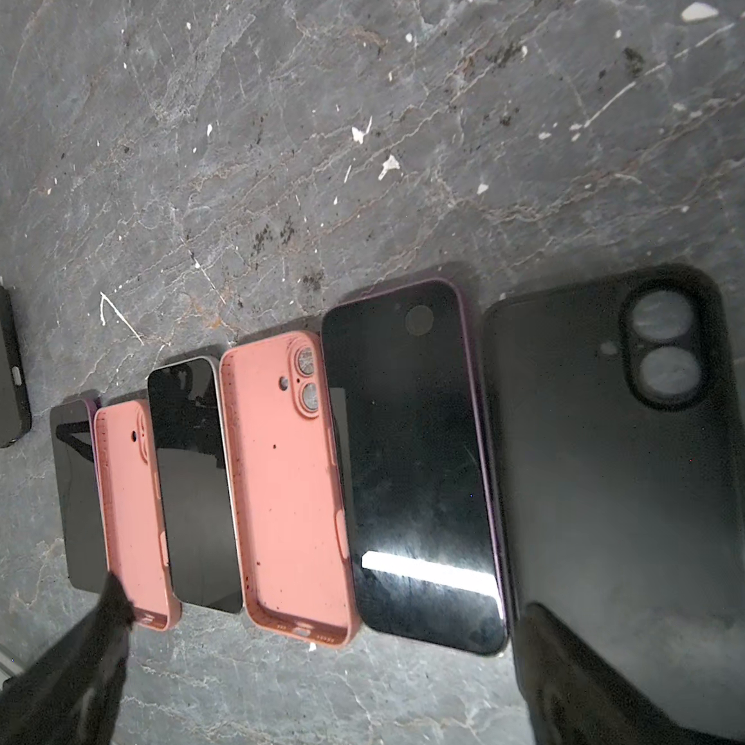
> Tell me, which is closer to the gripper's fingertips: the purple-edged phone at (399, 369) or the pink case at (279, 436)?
the purple-edged phone
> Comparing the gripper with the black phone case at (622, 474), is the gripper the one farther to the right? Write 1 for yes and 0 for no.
0
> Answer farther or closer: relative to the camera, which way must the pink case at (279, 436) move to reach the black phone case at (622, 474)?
closer
